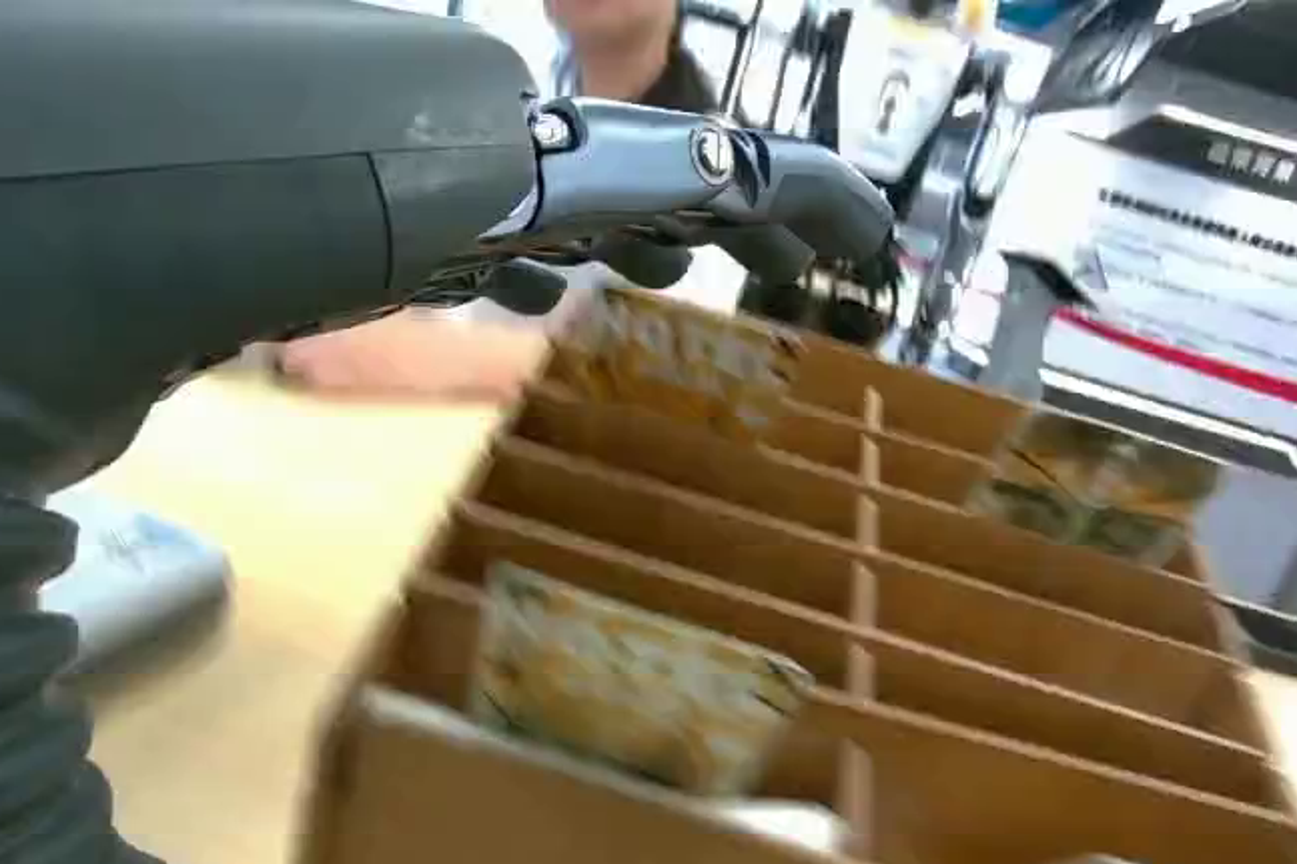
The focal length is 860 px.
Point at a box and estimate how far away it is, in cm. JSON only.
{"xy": [608, 862], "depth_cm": 15.6}
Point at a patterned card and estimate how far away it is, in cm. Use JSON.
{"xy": [628, 680], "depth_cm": 15.0}
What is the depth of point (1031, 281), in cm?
301.0
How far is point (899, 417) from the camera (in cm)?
26.9
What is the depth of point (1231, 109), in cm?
461.1
